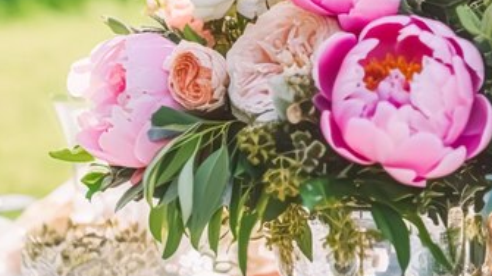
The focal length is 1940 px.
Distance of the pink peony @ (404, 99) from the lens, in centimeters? 110.4 centimeters
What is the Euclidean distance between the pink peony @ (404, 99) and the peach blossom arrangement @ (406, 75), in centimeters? 1.7 centimeters
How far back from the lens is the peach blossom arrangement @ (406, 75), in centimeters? 111.4 centimeters
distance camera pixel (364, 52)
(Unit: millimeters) 1119 millimeters
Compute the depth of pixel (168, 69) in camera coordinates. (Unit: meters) 1.178 meters
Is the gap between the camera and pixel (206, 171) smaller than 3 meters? yes
